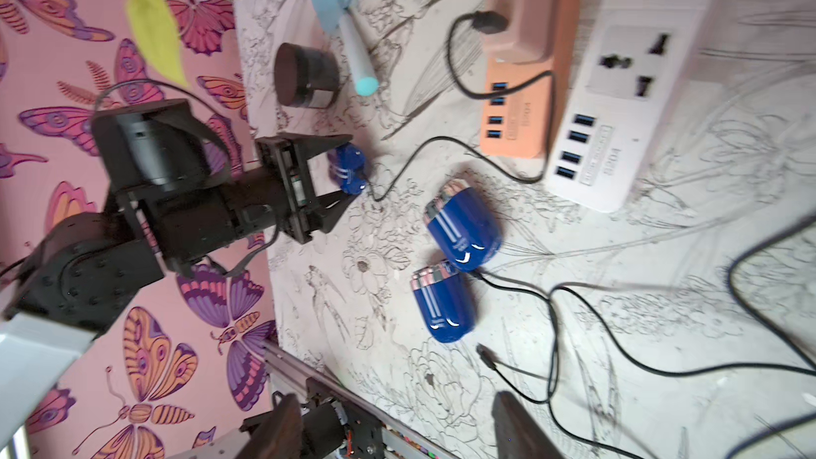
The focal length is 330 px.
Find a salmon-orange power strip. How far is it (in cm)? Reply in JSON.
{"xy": [526, 101], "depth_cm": 23.0}
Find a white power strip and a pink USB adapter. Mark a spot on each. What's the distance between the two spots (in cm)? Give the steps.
White power strip: pixel (624, 101), depth ~ 18.9 cm
Pink USB adapter: pixel (521, 13), depth ~ 18.1 cm
Gap across the image ~ 7.4 cm
Depth gap = 18.9 - 18.1 = 0.8 cm
Total distance = sqrt(gap across the image**2 + depth gap**2) = sqrt(7.4**2 + 0.8**2) = 7.4 cm
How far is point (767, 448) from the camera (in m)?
0.186
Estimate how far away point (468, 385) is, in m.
0.339
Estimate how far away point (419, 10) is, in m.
0.325
